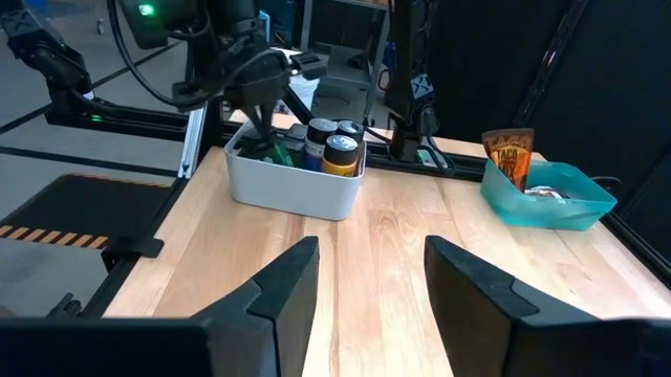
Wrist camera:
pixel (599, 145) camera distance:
1.3 m
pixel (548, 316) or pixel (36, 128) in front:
pixel (548, 316)
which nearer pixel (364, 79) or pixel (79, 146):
pixel (79, 146)
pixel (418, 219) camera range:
0.5 m
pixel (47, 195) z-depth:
1.6 m
